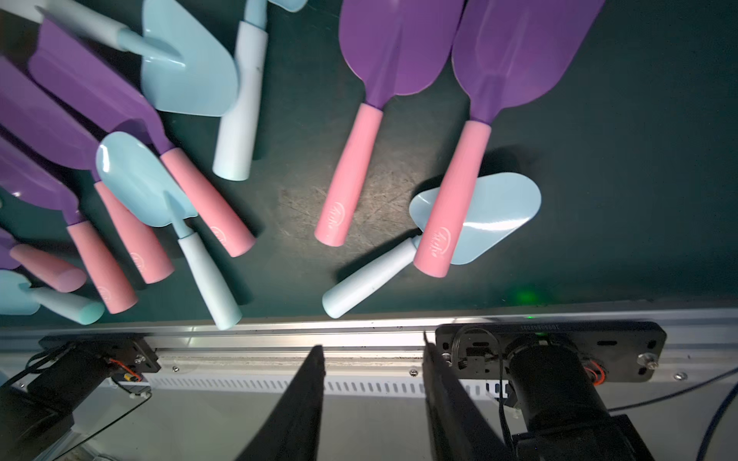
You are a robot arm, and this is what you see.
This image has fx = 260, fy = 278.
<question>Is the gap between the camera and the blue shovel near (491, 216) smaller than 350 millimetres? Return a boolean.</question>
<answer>True</answer>
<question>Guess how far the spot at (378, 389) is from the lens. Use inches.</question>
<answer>13.1 inches</answer>
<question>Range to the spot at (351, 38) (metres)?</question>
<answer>0.171 metres</answer>
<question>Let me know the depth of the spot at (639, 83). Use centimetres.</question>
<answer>16.2 centimetres</answer>
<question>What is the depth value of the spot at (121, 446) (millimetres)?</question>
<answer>566 millimetres</answer>
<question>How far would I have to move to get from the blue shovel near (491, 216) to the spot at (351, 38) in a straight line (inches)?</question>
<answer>6.0 inches</answer>
